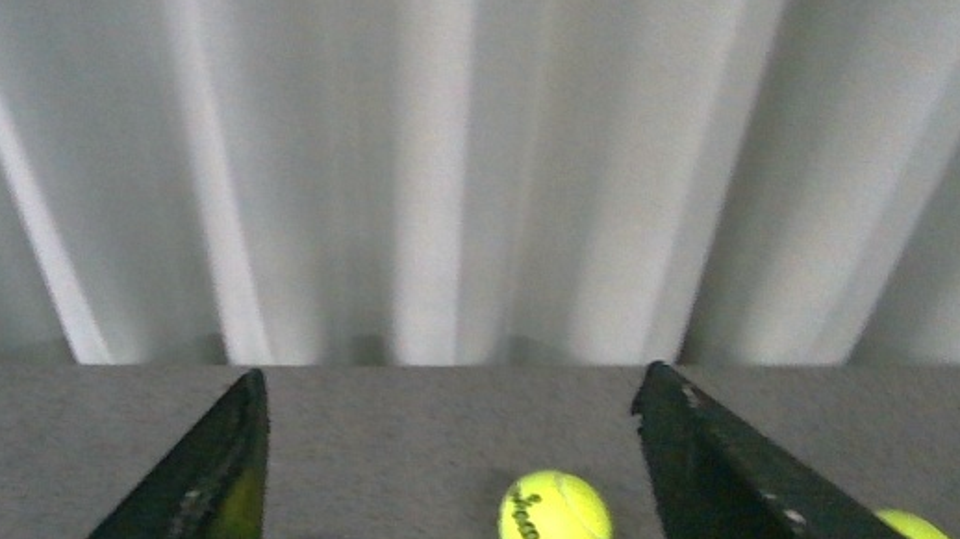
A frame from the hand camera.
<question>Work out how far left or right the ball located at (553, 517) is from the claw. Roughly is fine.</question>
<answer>102 mm right</answer>
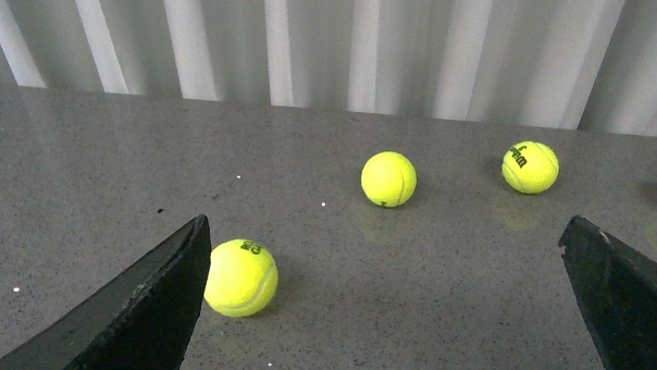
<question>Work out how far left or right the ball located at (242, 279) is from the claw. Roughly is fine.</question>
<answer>94 mm left</answer>
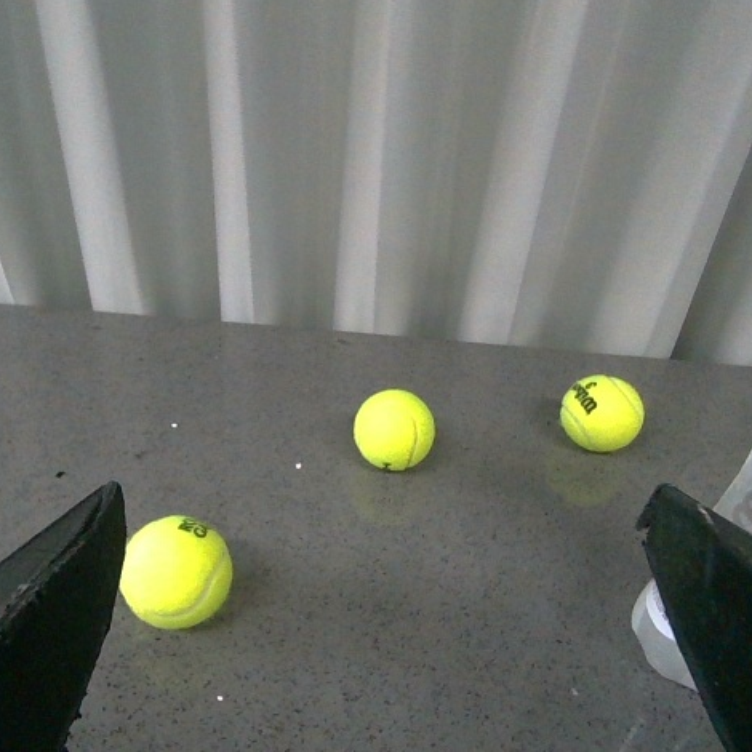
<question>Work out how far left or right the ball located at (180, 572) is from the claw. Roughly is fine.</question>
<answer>90 mm left</answer>
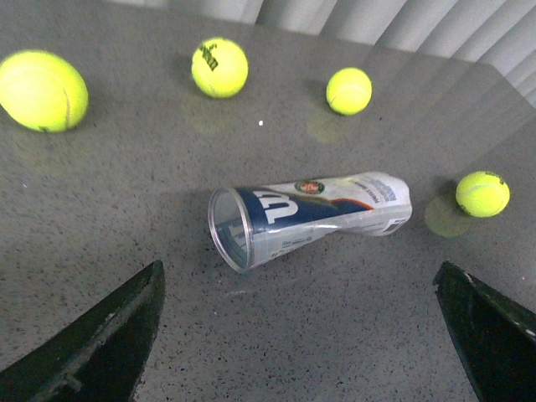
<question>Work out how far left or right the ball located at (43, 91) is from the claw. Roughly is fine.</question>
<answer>189 mm left</answer>
